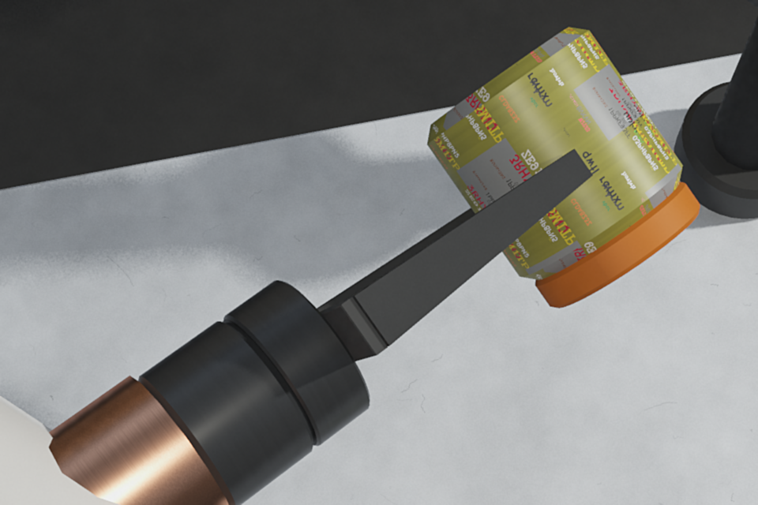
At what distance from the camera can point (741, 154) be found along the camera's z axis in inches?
32.93

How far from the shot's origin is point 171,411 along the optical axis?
544mm

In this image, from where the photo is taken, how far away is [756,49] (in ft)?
2.487

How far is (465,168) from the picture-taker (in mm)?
606

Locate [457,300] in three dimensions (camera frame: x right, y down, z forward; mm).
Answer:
(46, 28, 856)

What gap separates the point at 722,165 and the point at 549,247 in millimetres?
288

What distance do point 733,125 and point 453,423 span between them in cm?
22.8

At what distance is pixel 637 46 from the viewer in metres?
1.823

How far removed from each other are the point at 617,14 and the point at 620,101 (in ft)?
4.199

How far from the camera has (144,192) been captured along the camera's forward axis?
2.901 ft

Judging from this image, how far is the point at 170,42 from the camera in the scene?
1829mm

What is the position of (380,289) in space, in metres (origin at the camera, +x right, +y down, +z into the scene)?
(0.001, 0.013, 0.538)

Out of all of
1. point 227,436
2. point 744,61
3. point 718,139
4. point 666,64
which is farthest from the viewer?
point 666,64

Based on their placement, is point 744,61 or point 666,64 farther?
point 666,64

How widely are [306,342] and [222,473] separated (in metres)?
0.058

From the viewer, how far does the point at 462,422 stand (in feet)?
2.711

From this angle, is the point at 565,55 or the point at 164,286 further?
the point at 164,286

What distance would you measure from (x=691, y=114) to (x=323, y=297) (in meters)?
0.241

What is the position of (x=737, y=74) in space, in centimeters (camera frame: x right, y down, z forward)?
(19.3, -9.6, 79.3)

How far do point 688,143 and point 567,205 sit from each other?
0.292 m

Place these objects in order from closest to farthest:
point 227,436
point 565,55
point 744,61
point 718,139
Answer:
1. point 227,436
2. point 565,55
3. point 744,61
4. point 718,139

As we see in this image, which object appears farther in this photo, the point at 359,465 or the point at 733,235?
the point at 733,235

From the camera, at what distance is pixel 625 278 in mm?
860
